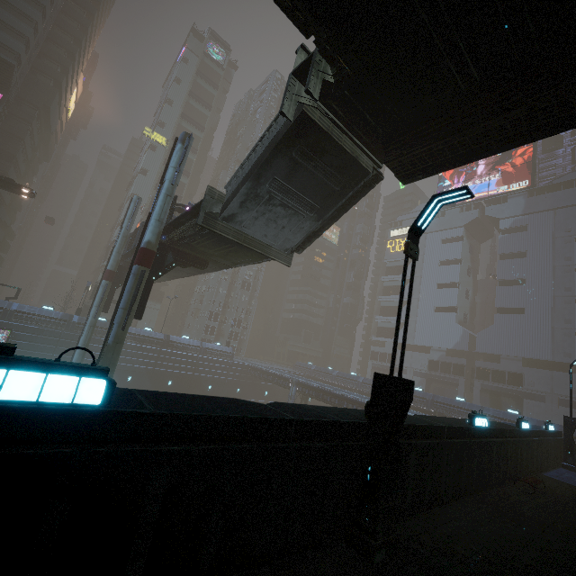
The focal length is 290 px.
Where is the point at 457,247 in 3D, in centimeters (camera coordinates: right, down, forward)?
(4153, -980, 7050)

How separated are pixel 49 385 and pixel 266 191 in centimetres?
1109

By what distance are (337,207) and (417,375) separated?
6642cm

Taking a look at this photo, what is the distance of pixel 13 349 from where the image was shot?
9.06 feet

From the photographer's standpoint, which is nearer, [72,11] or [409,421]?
[409,421]

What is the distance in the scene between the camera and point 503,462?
1097 cm

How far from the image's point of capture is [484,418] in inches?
407

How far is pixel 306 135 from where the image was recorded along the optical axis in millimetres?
10914

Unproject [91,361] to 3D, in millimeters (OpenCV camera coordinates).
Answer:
(-25435, 9487, 37250)

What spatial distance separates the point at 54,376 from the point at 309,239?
534 inches

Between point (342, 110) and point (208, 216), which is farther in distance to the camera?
point (208, 216)

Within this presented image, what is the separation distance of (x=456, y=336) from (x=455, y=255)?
19.9 metres

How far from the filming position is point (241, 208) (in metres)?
13.0

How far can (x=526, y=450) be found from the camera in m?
13.0

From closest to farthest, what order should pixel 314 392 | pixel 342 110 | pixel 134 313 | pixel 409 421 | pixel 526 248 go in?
pixel 409 421, pixel 342 110, pixel 134 313, pixel 314 392, pixel 526 248

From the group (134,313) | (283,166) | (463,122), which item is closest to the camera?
(463,122)

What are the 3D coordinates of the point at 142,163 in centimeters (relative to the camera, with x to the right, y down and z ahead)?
(-3066, -2629, 6075)

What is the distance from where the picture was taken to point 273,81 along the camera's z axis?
7606 cm

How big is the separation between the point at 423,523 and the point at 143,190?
68.2 meters

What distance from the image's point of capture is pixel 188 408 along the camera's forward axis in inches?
157

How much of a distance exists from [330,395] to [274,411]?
1326 inches

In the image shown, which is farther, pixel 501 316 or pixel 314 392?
pixel 501 316

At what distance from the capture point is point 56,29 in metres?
48.1
